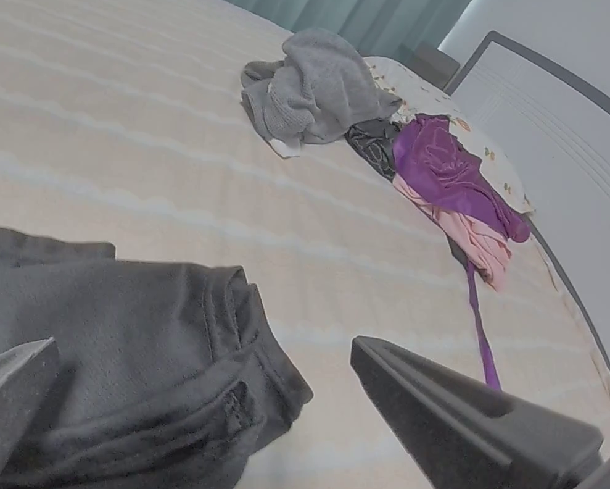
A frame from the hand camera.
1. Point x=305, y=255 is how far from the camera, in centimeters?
I'd say 26.5 centimeters.
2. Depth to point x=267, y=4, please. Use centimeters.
119.8 centimeters or so.
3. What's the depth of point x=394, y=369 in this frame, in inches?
Maybe 3.3 inches.
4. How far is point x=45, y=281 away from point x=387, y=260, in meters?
They're about 0.297 meters apart.
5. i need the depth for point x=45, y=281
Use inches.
About 4.6 inches.
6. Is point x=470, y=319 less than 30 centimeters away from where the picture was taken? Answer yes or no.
no
